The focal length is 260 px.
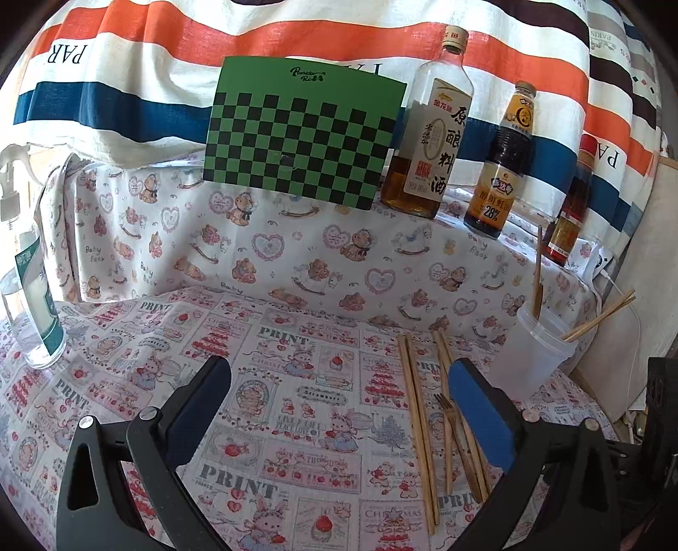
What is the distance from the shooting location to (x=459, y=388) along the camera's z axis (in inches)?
3.70

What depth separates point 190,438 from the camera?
0.215 feet

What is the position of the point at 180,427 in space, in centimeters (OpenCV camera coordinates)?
(-4.9, 4.5, 6.2)

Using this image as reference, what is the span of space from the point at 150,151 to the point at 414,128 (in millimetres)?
327

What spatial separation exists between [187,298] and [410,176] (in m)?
0.29

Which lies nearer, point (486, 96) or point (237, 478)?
point (237, 478)

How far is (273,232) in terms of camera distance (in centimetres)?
26.9

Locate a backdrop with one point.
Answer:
(296,38)

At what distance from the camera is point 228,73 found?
166 millimetres

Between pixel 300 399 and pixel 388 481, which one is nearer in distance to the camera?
pixel 388 481

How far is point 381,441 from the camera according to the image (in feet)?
0.61

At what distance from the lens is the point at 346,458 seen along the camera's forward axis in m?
0.17

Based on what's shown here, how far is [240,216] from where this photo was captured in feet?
0.85

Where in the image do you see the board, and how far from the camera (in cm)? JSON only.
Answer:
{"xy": [296, 135], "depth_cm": 20.4}

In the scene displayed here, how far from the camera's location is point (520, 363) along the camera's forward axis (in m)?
0.24

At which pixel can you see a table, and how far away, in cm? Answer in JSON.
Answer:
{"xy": [296, 381], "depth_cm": 22.4}

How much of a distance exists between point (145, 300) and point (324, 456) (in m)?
0.29

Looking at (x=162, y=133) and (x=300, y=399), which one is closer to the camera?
(x=300, y=399)

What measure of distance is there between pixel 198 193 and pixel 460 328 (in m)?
0.39

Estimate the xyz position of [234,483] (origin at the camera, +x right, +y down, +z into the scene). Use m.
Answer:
(-0.069, 0.134, 0.126)
